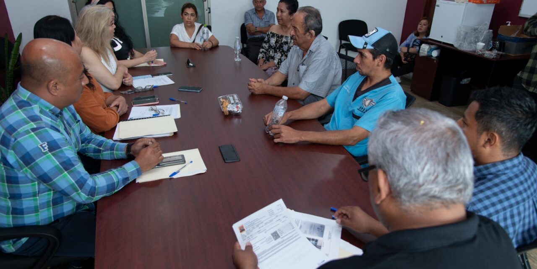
Operator: What's the physical length of the white document on table @ (171, 169) (feet)? No need to be exact. Write numbers in words.
Robot: One foot.
Operator: Find the true width of the wastebasket. (Unit: feet) No need to be exact. Write numbers in words.
Robot: One foot.
Operator: Which is the more distant of the wastebasket and the blue baseball cap?
Robot: The wastebasket.
